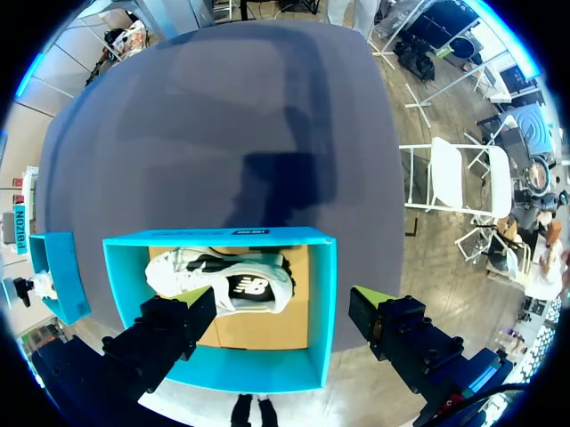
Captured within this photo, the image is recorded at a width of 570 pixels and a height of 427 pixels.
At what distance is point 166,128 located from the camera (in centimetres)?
33.8

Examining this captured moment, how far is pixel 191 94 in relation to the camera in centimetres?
33.8

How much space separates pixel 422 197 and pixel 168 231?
1.607 meters

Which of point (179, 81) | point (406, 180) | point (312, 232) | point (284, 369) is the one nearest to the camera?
point (312, 232)

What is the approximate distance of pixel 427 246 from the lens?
48.63 inches

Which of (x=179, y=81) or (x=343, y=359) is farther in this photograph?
(x=343, y=359)

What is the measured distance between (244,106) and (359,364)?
1.958m

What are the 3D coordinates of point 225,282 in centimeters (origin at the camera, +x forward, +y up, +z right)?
(25.1, -9.3, -8.3)

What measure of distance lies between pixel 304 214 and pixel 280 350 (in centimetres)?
32.3

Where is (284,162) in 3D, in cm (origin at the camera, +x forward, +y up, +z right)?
(35.9, 10.9, 0.2)

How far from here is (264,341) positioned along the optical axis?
364 mm

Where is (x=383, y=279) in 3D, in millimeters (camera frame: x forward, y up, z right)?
(383, -146, 235)

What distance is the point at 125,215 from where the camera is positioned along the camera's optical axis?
339 mm

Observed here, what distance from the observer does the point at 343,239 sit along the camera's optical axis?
372mm

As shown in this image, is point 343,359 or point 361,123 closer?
point 361,123

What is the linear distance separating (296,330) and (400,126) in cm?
156.2

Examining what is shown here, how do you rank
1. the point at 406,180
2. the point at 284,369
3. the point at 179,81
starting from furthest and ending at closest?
1. the point at 406,180
2. the point at 179,81
3. the point at 284,369

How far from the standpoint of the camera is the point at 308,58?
0.350 meters

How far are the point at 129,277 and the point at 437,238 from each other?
1929mm

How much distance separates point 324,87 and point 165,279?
1.707 feet

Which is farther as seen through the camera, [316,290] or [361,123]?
[361,123]

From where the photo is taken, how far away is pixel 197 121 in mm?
343

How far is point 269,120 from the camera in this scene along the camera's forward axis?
353 millimetres
